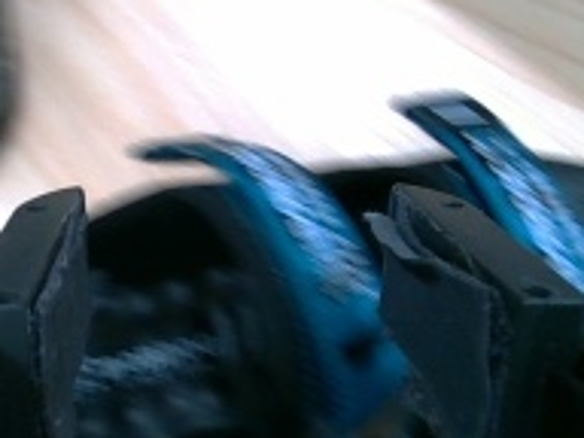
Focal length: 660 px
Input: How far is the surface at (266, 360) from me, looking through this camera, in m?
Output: 0.152 m.
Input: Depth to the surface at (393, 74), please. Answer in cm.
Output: 22.8 cm.
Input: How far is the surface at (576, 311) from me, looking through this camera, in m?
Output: 0.074 m.
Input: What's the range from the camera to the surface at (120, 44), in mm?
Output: 234 mm.
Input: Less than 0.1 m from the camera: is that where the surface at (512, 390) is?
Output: Yes.
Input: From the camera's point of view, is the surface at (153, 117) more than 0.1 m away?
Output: Yes.
